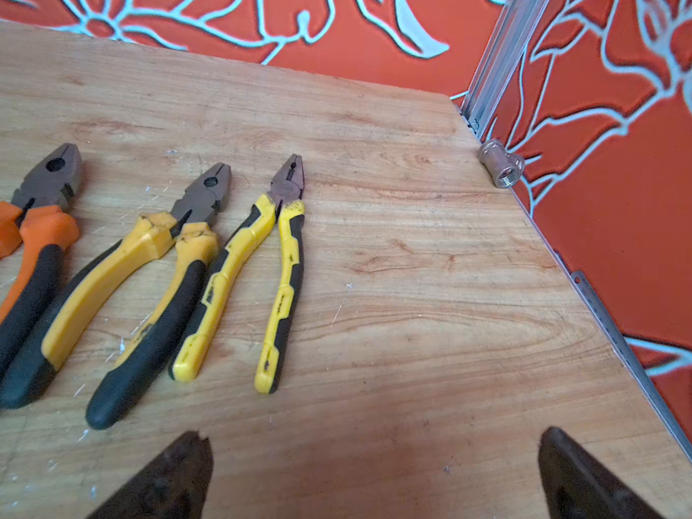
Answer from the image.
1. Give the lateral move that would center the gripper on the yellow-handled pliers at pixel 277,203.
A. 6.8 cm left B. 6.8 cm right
A.
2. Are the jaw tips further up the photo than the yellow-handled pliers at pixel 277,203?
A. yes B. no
B.
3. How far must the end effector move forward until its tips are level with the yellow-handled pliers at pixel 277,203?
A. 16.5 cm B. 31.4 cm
A.
